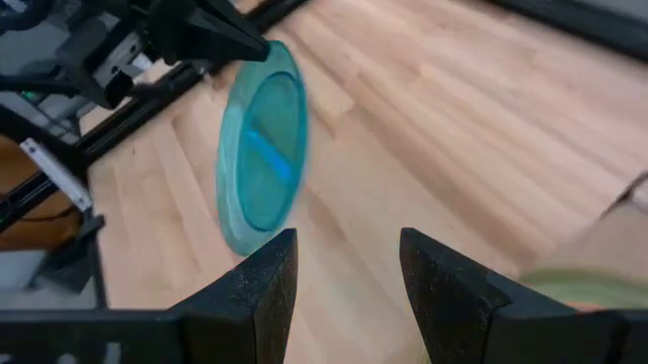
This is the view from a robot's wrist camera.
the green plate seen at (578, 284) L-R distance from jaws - right: 4.9 inches
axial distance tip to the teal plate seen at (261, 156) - 5.7 inches
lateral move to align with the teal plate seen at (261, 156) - left: 2.2 inches
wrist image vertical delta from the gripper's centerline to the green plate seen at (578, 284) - down: 2.1 inches
